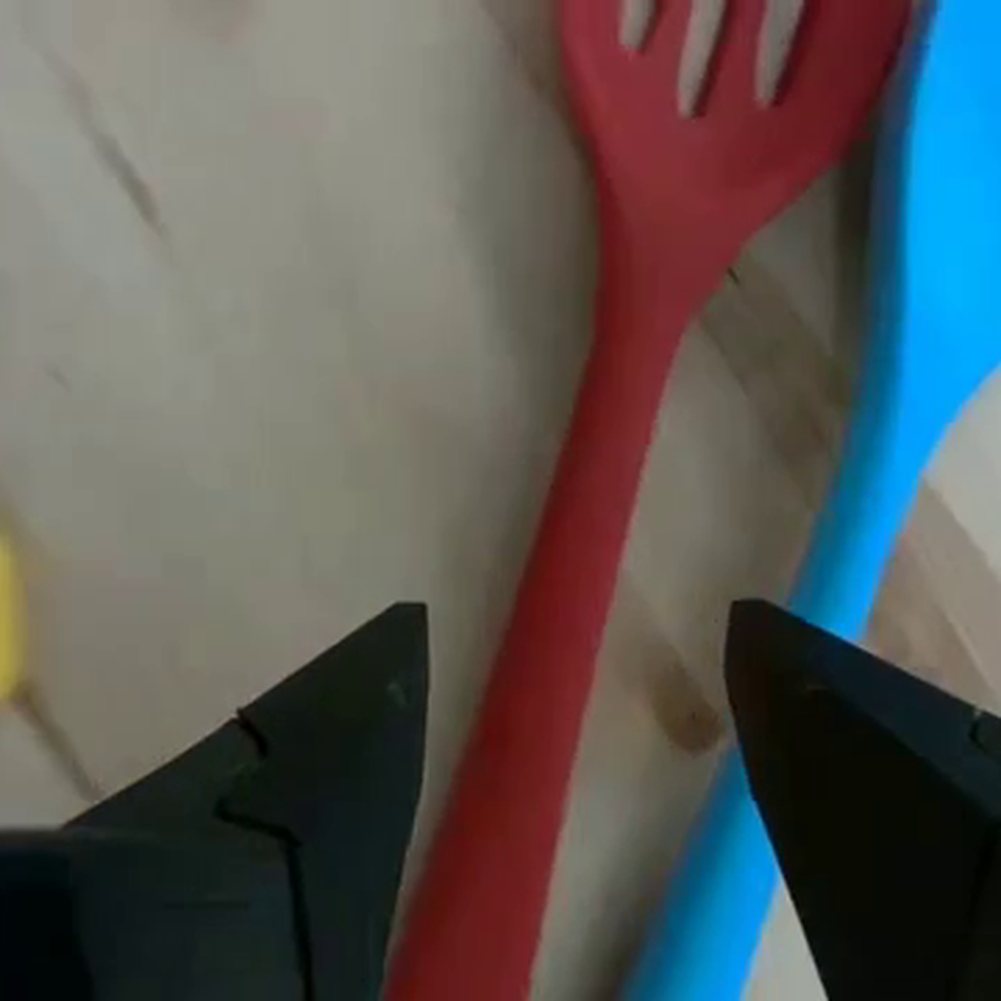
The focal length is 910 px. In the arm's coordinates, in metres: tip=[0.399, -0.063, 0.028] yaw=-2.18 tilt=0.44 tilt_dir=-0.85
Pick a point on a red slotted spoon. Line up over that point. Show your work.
Red slotted spoon: pixel (607, 540)
Going straight down, the gripper lands at: (561, 632)
Offset right in the image ≈ 0.007 m
Offset up in the image ≈ 0.015 m
Image right, in the arm's axes = (cos(yaw), sin(yaw)) = (cos(-2.18), sin(-2.18)) = (-0.572, -0.820)
Image up, in the arm's axes = (-sin(yaw), cos(yaw)) = (0.820, -0.572)
Move = offset right * image right + offset up * image up = 0.007 * (-0.572, -0.820) + 0.015 * (0.820, -0.572) = (0.008, -0.014) m
Goal = tip + move = (0.399, -0.063) + (0.008, -0.014) = (0.407, -0.077) m
Length of the move = sqrt(0.008^2 + (-0.014)^2) = 0.016 m
Already lined up (within 0.02 m)? 0.016 < 0.02, so yes
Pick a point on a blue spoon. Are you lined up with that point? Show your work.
Blue spoon: pixel (935, 418)
Going straight down, the gripper lands at: (561, 632)
Offset right in the image ≈ 0.060 m
Offset up in the image ≈ 0.035 m
Image right, in the arm's axes = (cos(yaw), sin(yaw)) = (cos(-2.18), sin(-2.18)) = (-0.572, -0.820)
Image up, in the arm's axes = (-sin(yaw), cos(yaw)) = (0.820, -0.572)
Move = offset right * image right + offset up * image up = 0.060 * (-0.572, -0.820) + 0.035 * (0.820, -0.572) = (-0.006, -0.069) m
Goal = tip + move = (0.399, -0.063) + (-0.006, -0.069) = (0.393, -0.132) m
Length of the move = sqrt((-0.006)^2 + (-0.069)^2) = 0.069 m
Lined up (within 0.02 m)? 0.069 >= 0.02, so no
